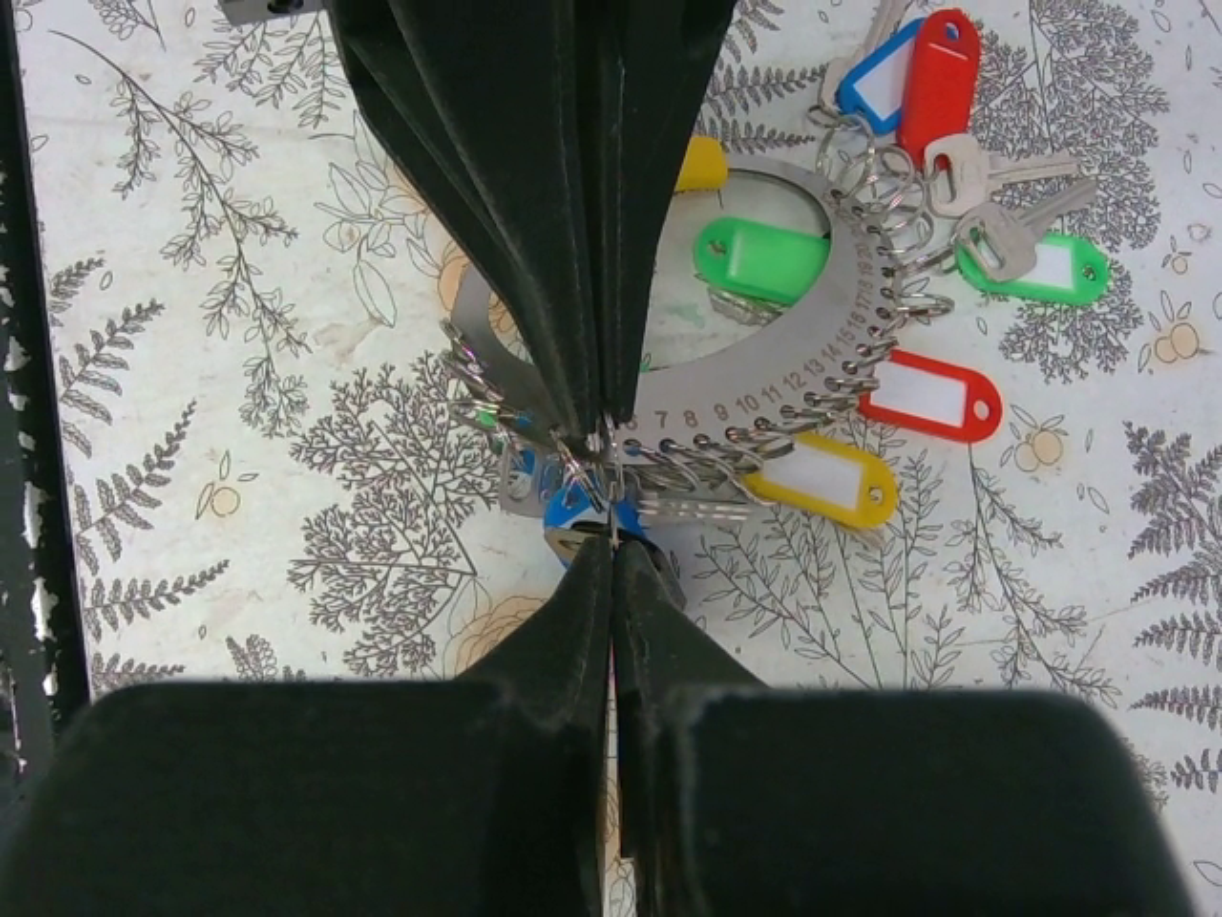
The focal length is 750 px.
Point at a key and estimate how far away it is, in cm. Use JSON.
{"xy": [978, 172], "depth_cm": 22.8}
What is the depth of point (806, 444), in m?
0.204
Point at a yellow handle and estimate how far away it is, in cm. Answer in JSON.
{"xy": [707, 170], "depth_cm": 21.0}
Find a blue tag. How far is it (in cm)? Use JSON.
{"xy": [871, 90], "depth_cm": 22.5}
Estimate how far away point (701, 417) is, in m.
0.165
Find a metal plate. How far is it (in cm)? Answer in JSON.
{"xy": [760, 373], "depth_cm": 17.5}
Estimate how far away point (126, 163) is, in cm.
20.1
